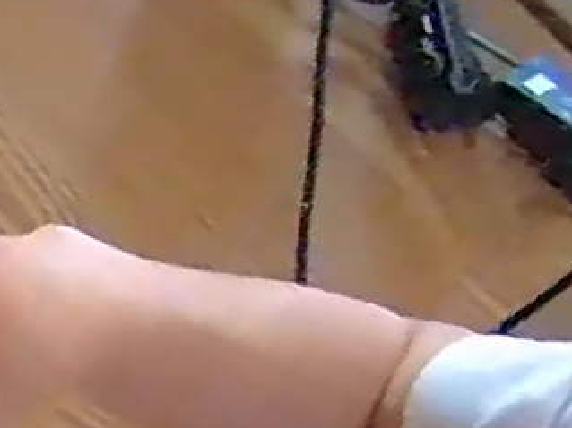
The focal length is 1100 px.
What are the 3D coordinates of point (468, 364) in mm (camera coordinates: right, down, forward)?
(64, 55, 419)

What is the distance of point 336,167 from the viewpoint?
0.580 metres

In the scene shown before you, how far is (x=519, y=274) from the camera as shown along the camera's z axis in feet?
1.904

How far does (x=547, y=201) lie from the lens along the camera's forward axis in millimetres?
591

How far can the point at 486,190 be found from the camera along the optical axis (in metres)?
0.589

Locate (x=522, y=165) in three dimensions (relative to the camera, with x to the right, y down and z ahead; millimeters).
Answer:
(114, -23, 591)

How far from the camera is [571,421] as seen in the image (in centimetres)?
37.2

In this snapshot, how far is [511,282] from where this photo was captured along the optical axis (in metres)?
0.578

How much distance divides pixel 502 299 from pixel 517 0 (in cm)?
16.1

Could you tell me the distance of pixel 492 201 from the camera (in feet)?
1.932

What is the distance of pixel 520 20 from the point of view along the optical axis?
0.616 metres

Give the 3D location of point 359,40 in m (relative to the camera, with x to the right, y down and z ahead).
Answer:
(0.035, -0.089, 0.596)

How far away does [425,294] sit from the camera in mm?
575

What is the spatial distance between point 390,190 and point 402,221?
0.66 inches

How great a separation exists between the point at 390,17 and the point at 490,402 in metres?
0.261
